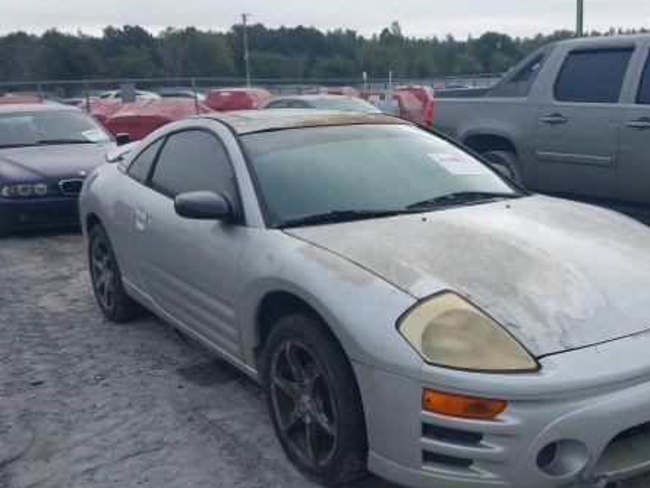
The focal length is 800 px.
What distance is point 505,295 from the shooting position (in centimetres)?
286

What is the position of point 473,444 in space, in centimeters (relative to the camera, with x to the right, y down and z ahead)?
(49, 67, 262)

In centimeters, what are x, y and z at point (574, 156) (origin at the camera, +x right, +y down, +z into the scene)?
(220, -77, 691)

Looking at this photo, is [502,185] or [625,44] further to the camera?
[625,44]

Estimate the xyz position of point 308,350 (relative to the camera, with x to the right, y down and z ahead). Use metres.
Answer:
(-0.06, 0.41, 3.09)

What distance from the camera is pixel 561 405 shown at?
2.53 metres

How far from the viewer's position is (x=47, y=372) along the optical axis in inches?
186

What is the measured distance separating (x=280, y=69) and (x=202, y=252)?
77465 mm

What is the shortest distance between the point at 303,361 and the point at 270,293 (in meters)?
0.35

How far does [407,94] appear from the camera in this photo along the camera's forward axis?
25.0m

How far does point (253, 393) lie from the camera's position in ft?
13.8

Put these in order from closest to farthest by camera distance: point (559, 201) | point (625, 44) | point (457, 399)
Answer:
point (457, 399) < point (559, 201) < point (625, 44)

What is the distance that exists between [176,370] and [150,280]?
536 millimetres

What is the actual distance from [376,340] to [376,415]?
0.27 meters

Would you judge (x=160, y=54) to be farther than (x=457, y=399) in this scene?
Yes

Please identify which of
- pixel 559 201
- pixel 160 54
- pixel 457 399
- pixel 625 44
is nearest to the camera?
pixel 457 399

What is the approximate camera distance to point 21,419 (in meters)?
4.07

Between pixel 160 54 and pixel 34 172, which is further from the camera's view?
pixel 160 54

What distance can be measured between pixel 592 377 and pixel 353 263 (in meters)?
1.00

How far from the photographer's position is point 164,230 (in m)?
4.40

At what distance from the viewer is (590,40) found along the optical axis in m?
7.06

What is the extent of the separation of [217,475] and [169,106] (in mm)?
14136

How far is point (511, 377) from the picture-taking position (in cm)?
256
